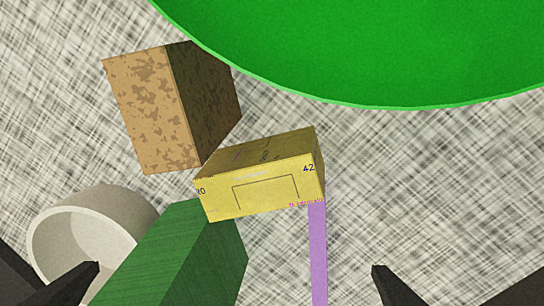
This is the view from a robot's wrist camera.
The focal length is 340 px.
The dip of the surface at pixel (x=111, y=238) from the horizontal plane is 0 degrees.
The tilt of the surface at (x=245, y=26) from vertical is 25 degrees.
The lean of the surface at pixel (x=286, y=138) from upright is 0 degrees.
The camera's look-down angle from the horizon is 67 degrees.
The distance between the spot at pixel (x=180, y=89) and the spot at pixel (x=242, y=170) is 6.2 cm.
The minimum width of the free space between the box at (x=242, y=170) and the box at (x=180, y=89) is 1.8 cm.
